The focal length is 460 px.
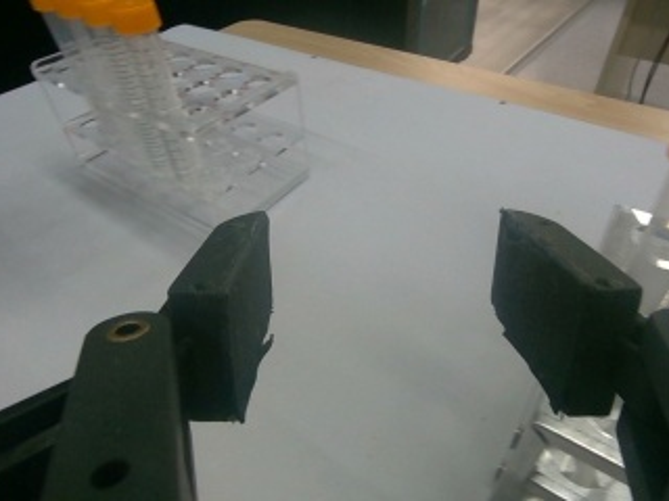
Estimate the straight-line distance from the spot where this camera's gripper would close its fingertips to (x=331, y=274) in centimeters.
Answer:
13.7

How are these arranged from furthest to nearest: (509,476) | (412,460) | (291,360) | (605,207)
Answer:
(605,207)
(291,360)
(412,460)
(509,476)

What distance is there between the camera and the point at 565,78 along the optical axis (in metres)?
1.93

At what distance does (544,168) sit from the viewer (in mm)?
307

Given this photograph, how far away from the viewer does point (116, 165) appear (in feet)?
1.10

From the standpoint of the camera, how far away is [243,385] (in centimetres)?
8.2

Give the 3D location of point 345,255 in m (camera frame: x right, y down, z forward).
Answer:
(0.007, 0.003, 0.258)

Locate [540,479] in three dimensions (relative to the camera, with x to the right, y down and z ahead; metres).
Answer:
(0.058, 0.065, 0.126)

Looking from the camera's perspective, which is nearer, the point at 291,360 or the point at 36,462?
the point at 36,462

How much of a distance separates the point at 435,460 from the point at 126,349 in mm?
145

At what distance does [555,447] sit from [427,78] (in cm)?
41.8

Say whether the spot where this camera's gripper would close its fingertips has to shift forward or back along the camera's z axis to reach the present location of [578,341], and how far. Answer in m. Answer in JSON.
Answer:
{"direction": "back", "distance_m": 0.038}

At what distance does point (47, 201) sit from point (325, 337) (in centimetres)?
22.1

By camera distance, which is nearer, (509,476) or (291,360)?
(509,476)

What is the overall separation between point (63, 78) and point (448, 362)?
10.96 inches

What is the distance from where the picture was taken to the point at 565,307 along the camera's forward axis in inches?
3.03

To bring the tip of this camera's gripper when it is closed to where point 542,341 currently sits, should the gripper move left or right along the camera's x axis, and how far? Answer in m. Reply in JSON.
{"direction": "right", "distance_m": 0.027}

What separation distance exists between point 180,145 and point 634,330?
24.0cm

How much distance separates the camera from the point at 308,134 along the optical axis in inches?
13.95

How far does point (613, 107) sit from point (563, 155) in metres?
0.14

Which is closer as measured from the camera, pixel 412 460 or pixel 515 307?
pixel 515 307

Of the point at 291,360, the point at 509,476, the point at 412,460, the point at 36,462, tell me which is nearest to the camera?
the point at 36,462

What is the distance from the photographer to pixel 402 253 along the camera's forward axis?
0.26 m

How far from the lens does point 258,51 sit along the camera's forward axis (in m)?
0.48

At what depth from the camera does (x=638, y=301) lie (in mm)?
71

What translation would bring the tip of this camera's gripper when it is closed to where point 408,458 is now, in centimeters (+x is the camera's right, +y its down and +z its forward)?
(1.6, 7.5, 6.4)

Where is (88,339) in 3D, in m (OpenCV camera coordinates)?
(-0.037, 0.013, 0.069)
